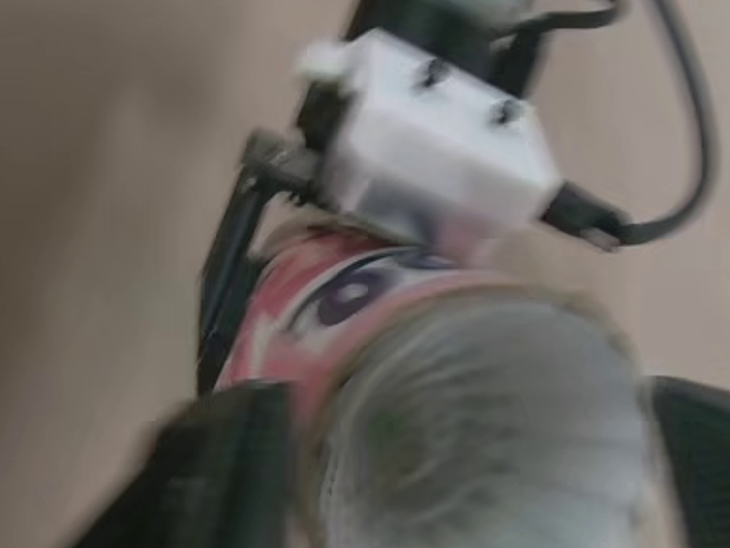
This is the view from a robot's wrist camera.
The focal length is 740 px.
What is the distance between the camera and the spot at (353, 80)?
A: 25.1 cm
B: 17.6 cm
B
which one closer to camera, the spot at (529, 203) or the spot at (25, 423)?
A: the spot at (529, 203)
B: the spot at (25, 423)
A
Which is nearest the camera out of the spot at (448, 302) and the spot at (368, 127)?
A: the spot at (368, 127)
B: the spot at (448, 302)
B
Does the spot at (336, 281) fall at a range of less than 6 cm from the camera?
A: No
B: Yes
A
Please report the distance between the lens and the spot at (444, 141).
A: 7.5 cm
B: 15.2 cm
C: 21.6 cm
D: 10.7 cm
B
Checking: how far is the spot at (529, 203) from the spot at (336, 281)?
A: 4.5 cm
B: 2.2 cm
A
